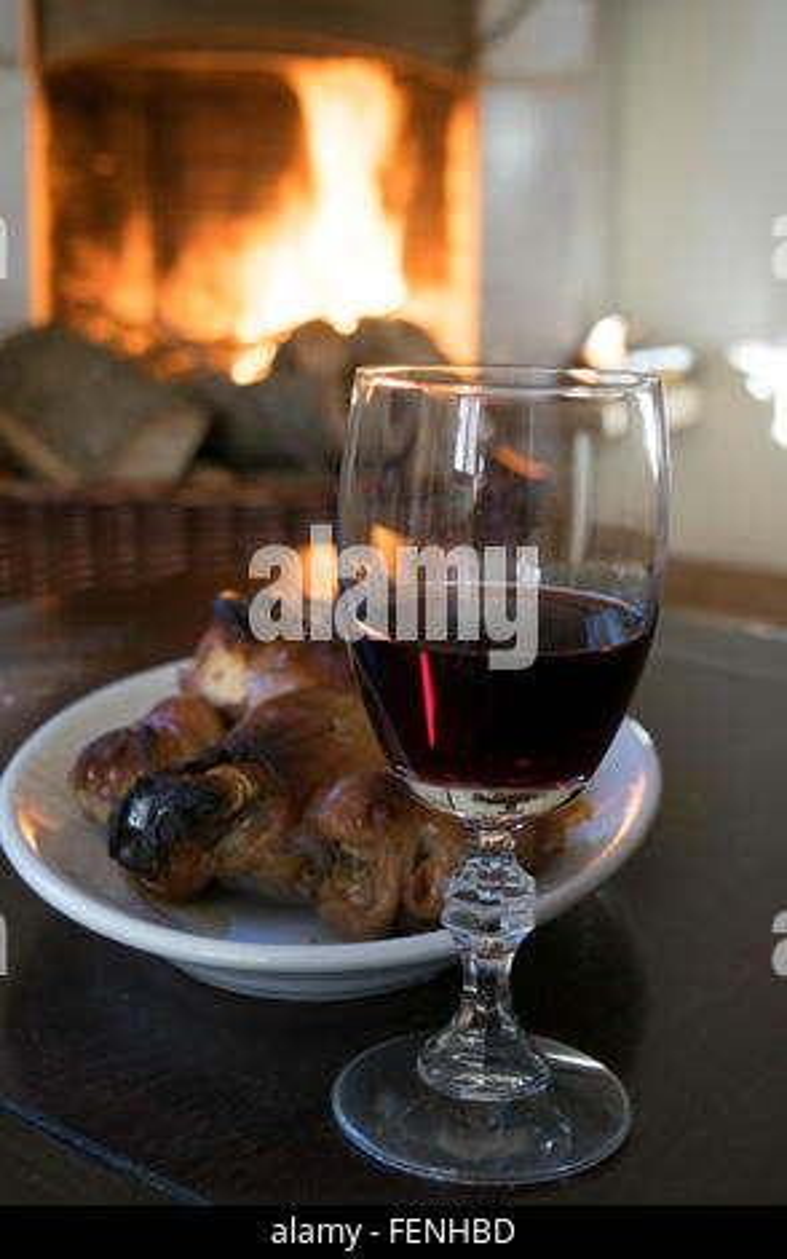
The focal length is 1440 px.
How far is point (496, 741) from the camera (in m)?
0.429
